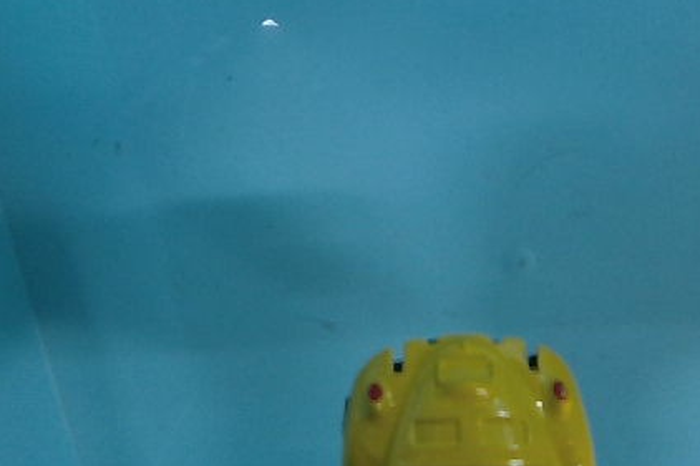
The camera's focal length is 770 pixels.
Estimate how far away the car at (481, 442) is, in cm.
14.0
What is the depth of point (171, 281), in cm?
22.7
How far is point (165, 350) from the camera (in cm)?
23.5
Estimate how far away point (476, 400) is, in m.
0.132
